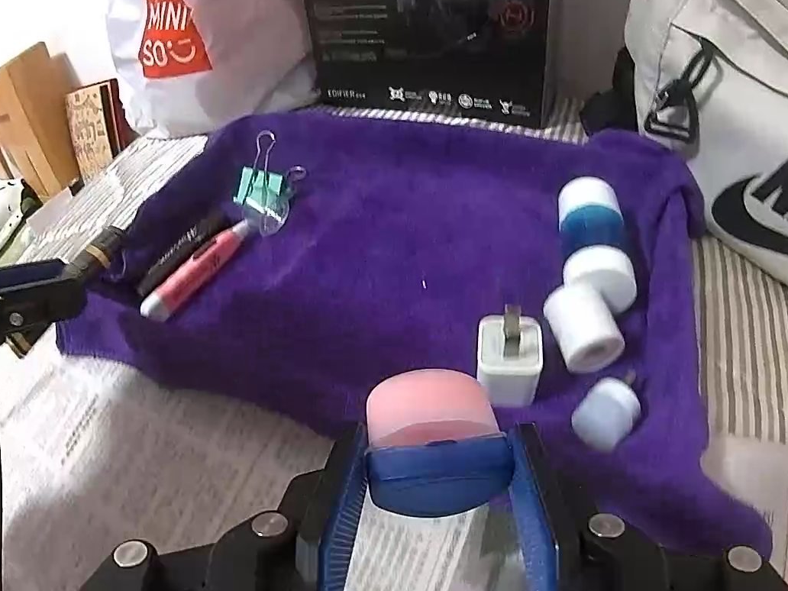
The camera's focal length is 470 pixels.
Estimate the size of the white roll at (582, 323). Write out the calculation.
Real size ≈ 4.3 cm
Endpoints: (565, 284), (602, 369)
Apparent size = √((602 - 565)² + (369 - 284)²) = 93 px
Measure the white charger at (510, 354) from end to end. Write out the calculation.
Real size ≈ 4.4 cm
Endpoints: (510, 306), (510, 407)
Apparent size = 407 - 306 = 101 px
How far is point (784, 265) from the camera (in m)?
0.226
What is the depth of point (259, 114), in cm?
33.7
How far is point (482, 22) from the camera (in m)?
0.308
